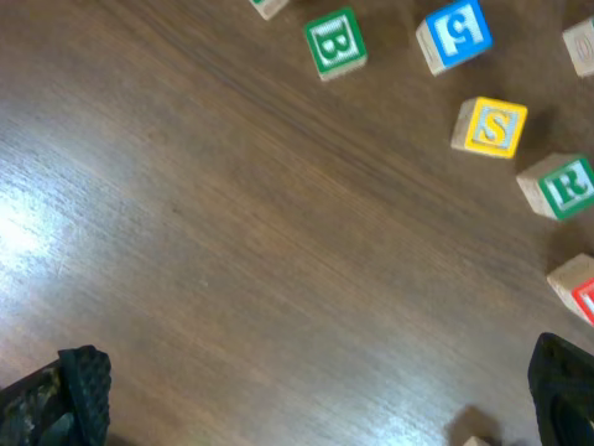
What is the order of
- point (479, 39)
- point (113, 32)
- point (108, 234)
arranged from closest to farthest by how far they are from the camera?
1. point (479, 39)
2. point (113, 32)
3. point (108, 234)

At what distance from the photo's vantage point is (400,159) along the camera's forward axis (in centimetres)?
27.4

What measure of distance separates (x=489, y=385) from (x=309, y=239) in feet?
0.579

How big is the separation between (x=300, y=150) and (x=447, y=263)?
0.132m

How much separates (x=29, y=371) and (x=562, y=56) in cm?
46.7

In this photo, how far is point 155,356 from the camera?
12.78 inches

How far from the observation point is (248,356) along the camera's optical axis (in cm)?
31.6

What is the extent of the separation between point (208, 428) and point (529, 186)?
305 millimetres

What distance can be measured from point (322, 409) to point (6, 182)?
0.986ft

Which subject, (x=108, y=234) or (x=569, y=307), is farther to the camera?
(x=108, y=234)

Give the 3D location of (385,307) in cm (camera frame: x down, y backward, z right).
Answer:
(6.3, -29.6, 6.6)

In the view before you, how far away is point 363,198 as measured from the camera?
0.283m

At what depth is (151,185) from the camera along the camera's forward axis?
0.298 meters

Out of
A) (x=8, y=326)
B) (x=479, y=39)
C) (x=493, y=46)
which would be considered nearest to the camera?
(x=479, y=39)

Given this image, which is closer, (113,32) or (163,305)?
(113,32)

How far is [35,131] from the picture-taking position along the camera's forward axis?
29.9cm

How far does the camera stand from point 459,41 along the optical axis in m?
0.229

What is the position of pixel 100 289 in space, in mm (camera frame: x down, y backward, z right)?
(52, -318, -154)

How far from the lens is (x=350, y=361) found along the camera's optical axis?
307 mm

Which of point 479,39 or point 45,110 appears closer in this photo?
point 479,39

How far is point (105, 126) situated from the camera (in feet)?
0.961

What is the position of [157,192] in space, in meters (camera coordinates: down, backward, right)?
(-0.022, -0.298, -0.102)

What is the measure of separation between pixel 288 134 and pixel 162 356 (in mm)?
202
